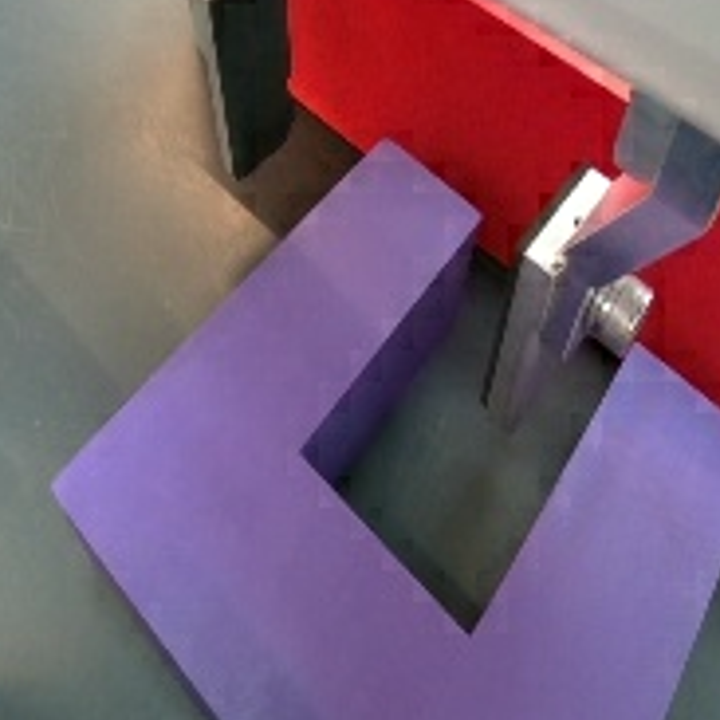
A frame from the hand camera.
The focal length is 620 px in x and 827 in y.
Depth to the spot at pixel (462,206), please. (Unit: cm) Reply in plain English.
I'd estimate 14.8 centimeters.
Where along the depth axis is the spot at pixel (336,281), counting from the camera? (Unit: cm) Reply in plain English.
The camera is 13.5 centimeters from the spot at pixel (336,281).
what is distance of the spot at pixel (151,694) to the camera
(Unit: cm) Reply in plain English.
The depth is 12.2 centimeters.
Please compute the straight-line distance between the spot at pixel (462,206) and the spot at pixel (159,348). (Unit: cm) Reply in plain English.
Just about 8.1 centimeters.
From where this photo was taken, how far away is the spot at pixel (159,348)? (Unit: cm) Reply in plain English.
It's roughly 15.9 centimeters from the lens.
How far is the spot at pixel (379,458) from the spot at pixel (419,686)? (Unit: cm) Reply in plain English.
~5.6 centimeters
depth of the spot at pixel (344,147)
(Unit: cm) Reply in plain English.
About 19.7 centimeters.
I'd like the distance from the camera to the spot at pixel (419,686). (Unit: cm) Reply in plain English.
9.9 centimeters, roughly.
